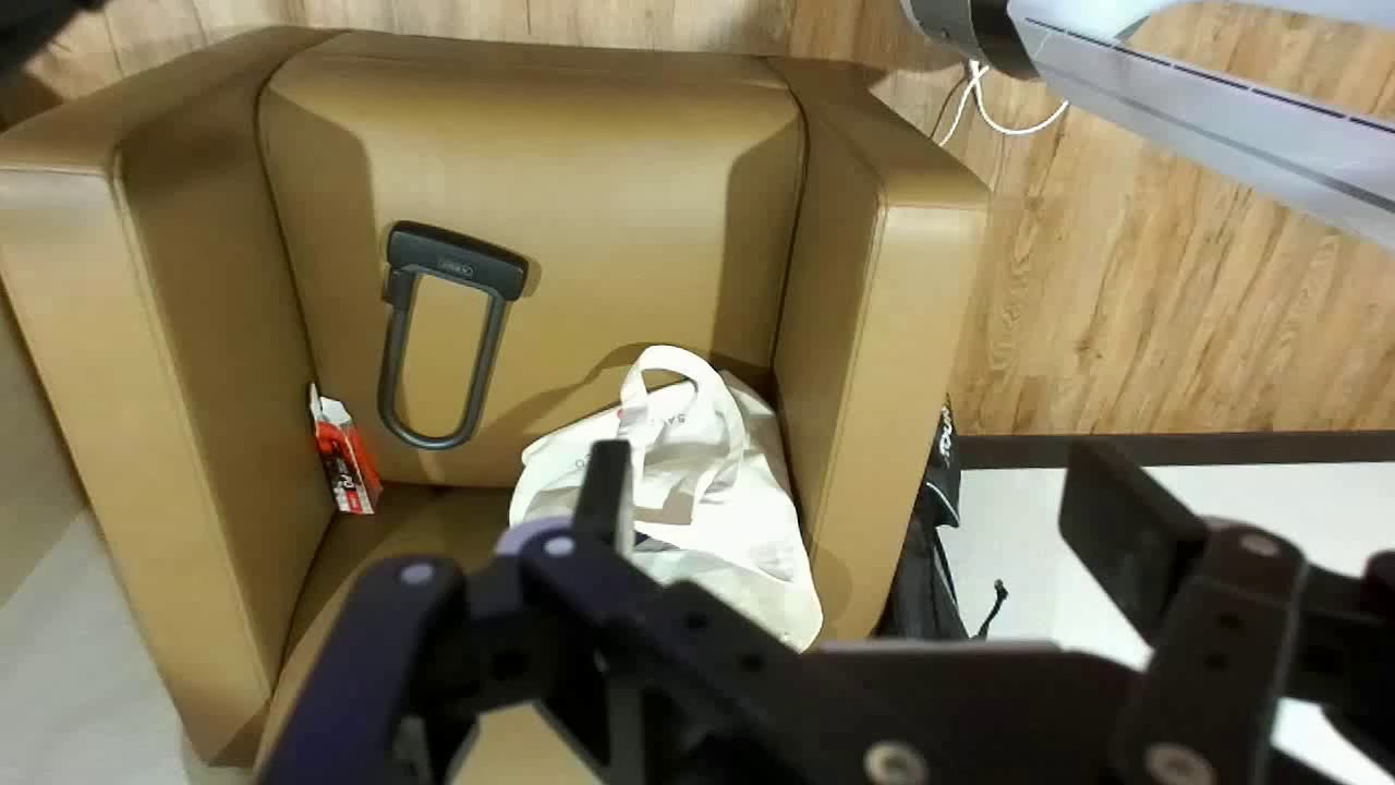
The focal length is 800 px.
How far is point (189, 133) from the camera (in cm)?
65.8
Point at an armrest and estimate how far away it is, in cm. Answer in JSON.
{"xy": [894, 210], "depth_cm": 64.7}
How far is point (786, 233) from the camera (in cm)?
89.5
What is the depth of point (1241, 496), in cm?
164.3
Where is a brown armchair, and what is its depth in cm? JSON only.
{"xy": [738, 219], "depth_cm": 87.0}
